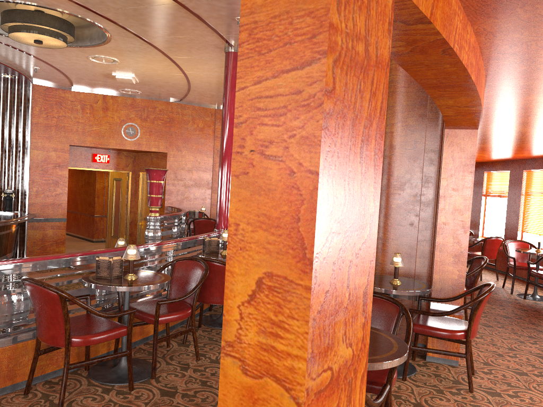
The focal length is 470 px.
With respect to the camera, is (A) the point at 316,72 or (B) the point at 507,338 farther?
(B) the point at 507,338

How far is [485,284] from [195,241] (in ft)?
9.26

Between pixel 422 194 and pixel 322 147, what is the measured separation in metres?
3.66

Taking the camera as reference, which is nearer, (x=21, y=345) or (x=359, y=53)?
(x=359, y=53)

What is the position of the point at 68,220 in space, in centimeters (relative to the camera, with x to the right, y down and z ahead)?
(-606, 32, 1405)

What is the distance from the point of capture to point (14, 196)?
910 centimetres

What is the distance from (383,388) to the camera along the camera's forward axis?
215cm

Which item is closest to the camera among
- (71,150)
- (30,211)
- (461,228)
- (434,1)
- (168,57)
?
(434,1)

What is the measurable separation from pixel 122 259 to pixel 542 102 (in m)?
3.44

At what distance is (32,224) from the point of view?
9337 mm

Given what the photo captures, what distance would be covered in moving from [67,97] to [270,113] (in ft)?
31.8

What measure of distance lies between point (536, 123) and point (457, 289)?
6.44 feet

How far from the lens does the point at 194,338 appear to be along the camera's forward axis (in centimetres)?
384

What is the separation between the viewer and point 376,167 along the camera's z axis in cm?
129

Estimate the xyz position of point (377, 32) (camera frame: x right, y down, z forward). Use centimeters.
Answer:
(28, -47, 123)

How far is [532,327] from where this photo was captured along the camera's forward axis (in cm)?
552

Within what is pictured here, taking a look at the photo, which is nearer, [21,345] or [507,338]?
[21,345]

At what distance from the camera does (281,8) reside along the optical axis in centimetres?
111

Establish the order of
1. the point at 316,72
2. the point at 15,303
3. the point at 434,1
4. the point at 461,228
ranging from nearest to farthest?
the point at 316,72 → the point at 434,1 → the point at 15,303 → the point at 461,228

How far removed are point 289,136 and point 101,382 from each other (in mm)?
2907

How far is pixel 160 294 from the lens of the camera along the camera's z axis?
446 centimetres

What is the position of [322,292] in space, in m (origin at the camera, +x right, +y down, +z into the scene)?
(0.12, 0.19, 1.11)

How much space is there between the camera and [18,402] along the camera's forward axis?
2.99 metres
